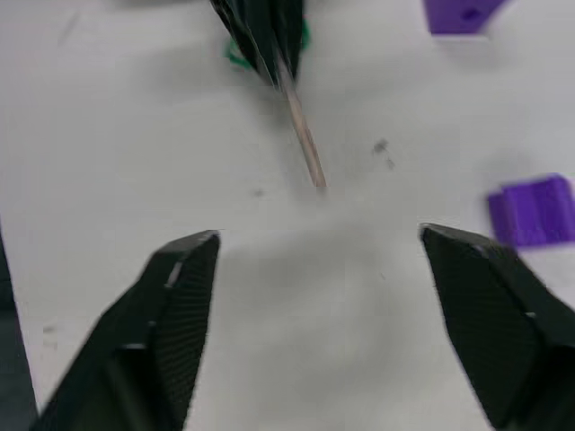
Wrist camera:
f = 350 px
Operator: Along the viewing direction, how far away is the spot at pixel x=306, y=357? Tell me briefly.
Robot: Depth: 121 mm.
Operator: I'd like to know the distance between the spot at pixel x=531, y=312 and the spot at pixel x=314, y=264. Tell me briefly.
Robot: roughly 88 mm
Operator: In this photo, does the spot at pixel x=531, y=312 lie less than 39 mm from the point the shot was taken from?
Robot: nope
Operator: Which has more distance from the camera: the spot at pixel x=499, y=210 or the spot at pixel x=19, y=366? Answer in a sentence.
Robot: The spot at pixel x=499, y=210 lies farther out.
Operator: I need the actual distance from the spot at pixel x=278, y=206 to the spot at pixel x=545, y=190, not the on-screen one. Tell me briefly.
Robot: Somewhere around 113 mm.
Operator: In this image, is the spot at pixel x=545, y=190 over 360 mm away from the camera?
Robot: nope
